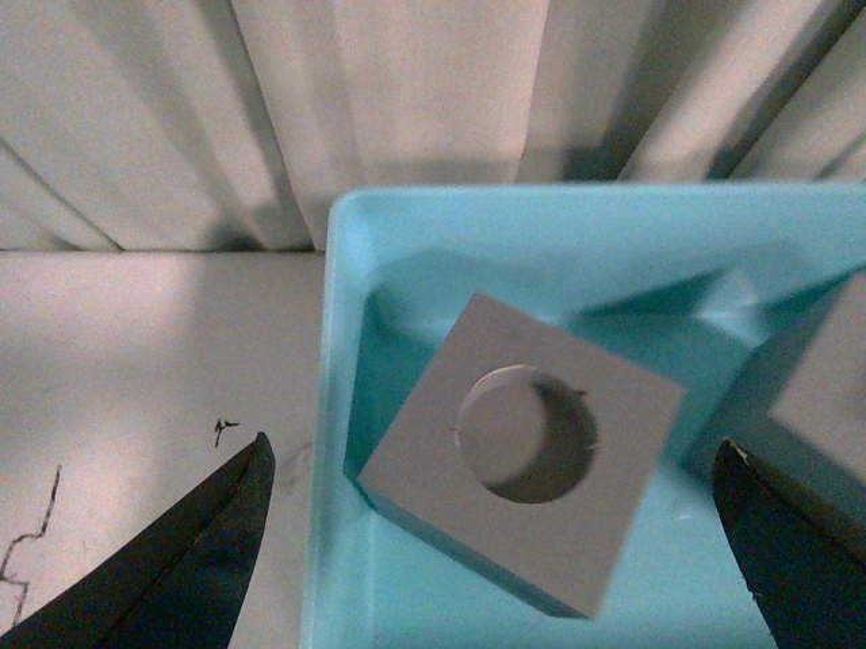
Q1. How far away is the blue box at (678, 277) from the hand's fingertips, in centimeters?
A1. 22

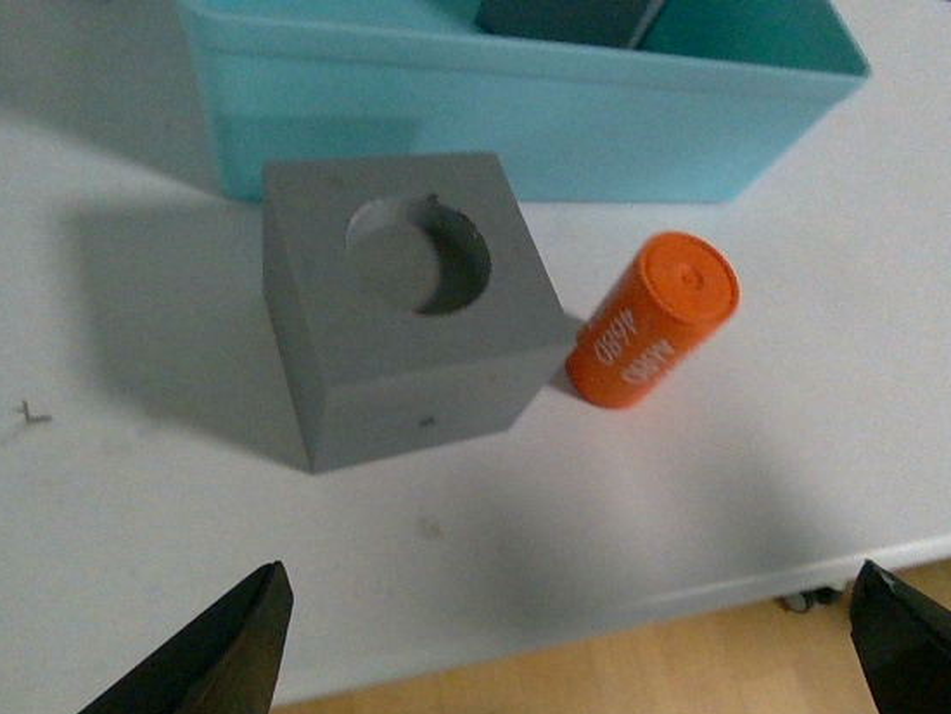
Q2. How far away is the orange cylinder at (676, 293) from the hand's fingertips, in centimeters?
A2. 19

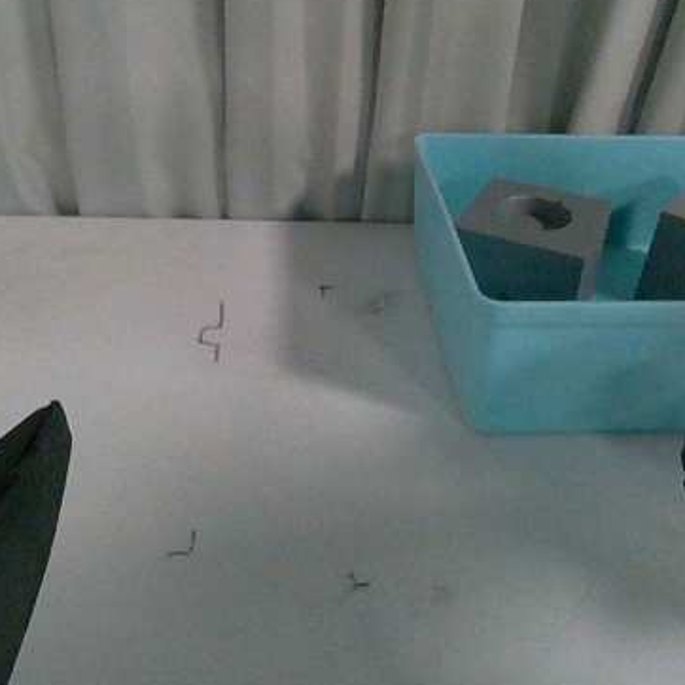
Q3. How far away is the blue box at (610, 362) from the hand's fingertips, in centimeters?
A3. 36

